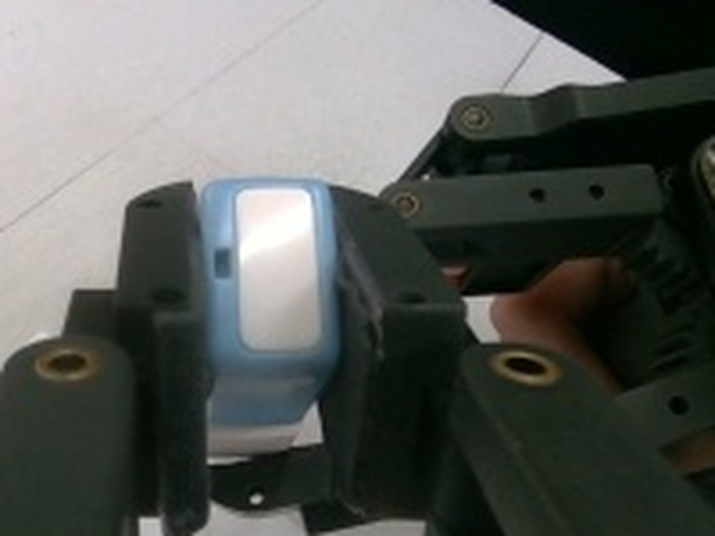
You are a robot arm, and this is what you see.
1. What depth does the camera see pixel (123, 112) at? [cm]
26.2 cm
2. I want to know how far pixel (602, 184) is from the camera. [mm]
149 mm
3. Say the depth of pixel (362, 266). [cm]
9.3 cm
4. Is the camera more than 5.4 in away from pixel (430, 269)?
No
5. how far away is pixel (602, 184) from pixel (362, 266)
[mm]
71 mm
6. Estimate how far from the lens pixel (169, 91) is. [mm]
281 mm
